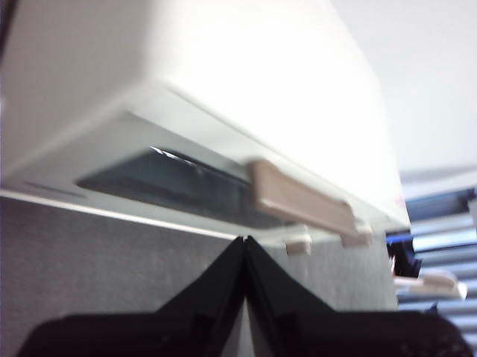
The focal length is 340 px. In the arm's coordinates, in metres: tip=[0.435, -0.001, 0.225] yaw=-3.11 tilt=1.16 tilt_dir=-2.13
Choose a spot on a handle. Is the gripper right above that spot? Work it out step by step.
Handle: at (302, 201)
Spot straight below the gripper: (10, 313)
Gap right in the picture ~ 0.081 m
Gap up in the picture ~ 0.057 m
Picture right, in the arm's axes = (cos(yaw), sin(yaw)) = (cos(-3.11), sin(-3.11)) = (-1.000, -0.032)
Picture up, in the arm's axes = (-sin(yaw), cos(yaw)) = (0.032, -1.000)
Move = gap right * picture right + gap up * picture up = 0.081 * (-1.000, -0.032) + 0.057 * (0.032, -1.000) = (-0.079, -0.060) m
New position = tip + move = (0.435, -0.001) + (-0.079, -0.060) = (0.356, -0.061) m
Length of the move = sqrt((-0.079)**2 + (-0.060)**2) = 0.099 m
Lined up (within 0.02 m)? 0.099 >= 0.02, so no
